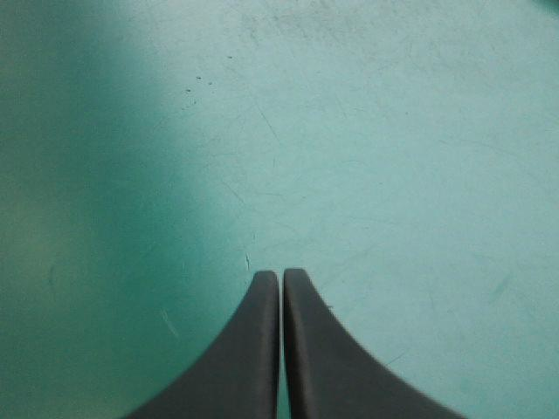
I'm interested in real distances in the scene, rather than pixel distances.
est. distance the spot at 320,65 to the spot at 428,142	9.7cm.
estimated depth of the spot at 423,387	21.9cm.
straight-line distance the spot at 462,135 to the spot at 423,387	15.8cm.
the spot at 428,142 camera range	28.4cm.
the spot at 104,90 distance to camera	31.8cm.
